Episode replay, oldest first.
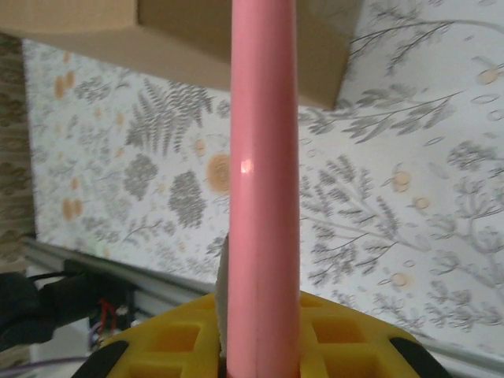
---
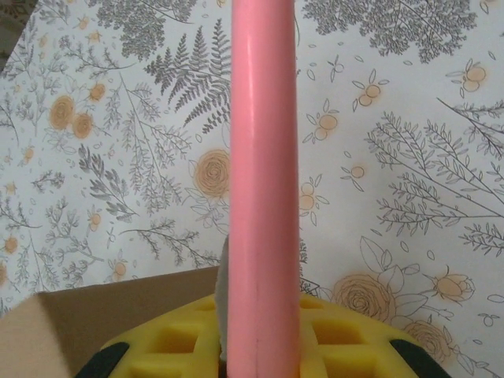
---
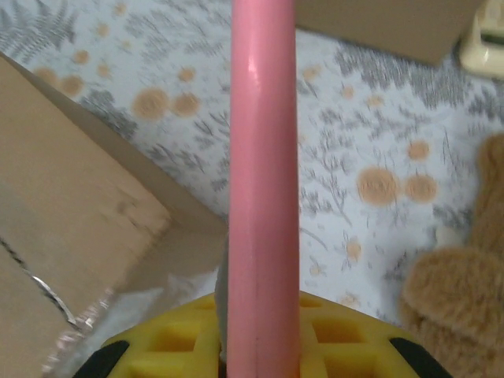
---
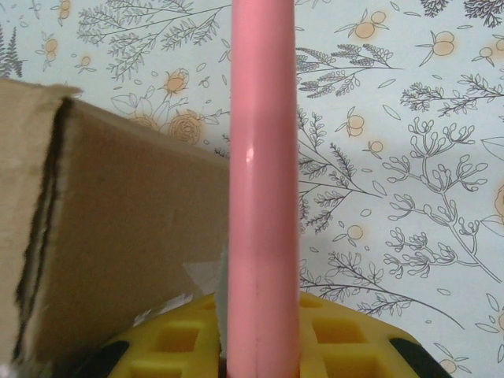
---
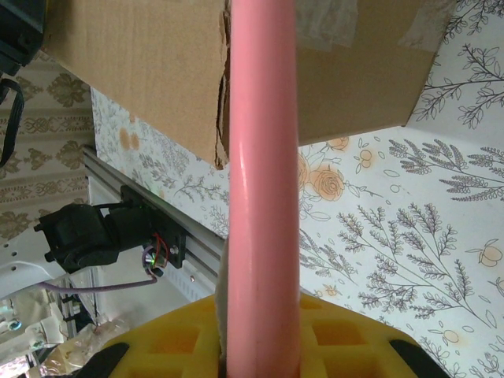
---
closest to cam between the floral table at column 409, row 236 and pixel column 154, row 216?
the floral table at column 409, row 236
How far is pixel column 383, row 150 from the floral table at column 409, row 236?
0.065m
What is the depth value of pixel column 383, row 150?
0.222m
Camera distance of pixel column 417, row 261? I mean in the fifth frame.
0.221m
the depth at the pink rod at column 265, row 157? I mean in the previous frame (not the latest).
0.054m
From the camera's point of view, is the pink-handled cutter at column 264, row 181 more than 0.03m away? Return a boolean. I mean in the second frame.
true
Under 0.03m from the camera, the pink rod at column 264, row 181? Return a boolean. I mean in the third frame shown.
false
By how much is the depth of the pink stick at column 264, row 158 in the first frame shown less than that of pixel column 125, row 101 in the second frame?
0.255m
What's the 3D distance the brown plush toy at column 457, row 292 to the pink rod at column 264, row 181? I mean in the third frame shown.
0.192m
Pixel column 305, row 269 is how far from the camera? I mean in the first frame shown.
0.253m
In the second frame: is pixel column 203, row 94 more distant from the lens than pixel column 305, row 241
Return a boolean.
true
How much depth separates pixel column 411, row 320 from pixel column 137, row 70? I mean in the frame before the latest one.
0.063m
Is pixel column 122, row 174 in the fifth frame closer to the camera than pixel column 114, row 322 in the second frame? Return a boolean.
false
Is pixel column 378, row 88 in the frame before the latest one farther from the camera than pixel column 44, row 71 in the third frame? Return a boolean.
false
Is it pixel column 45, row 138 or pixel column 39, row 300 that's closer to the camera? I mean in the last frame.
pixel column 45, row 138
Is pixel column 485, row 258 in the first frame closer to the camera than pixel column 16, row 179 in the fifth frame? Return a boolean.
true
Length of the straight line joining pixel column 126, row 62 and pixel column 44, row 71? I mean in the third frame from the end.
0.107m
